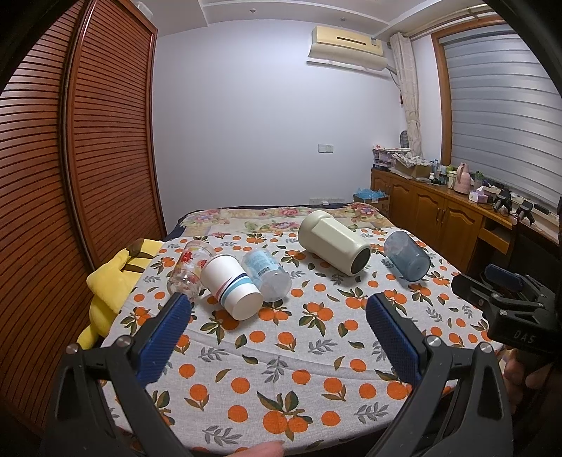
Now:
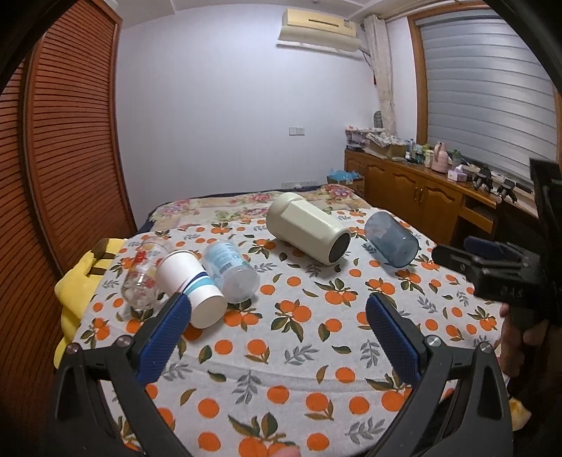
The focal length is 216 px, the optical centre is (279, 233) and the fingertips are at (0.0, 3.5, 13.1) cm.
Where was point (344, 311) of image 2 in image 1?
[361, 314]
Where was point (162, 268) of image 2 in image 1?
[207, 267]
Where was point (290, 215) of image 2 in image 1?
[319, 230]
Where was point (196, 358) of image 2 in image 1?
[233, 344]
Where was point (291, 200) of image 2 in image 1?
[321, 217]
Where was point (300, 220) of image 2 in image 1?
[328, 235]
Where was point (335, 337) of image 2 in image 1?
[352, 334]
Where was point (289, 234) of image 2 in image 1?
[317, 247]
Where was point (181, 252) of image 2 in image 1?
[224, 255]
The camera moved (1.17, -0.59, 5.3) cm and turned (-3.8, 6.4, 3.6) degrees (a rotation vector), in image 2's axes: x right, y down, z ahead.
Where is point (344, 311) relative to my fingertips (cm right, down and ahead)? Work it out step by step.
Match in image 1: (361, 314)
Lens distortion: too large to triangulate
Depth by eye ~ 25.8 cm
Right of the camera ~ 8.5 cm
Down from the camera ~ 10.1 cm
Offset = (right, down, depth) - fingertips = (8.5, 10.1, 25.8) - (0.0, 3.5, 13.1) = (8.5, 6.6, 12.7) cm
Would the fingertips close on that exact spot? no
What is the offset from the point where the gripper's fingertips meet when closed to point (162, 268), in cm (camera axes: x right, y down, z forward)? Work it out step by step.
Match in image 1: (207, 267)
Lens distortion: too large to triangulate
Depth by eye ~ 24.1 cm
Right of the camera ~ -14.8 cm
Down from the camera ~ 4.4 cm
Offset = (right, down, depth) - fingertips = (-14.8, 4.4, 24.1) - (0.0, 3.5, 13.1) = (-14.8, 0.9, 11.0) cm
Would the fingertips close on that exact spot? no
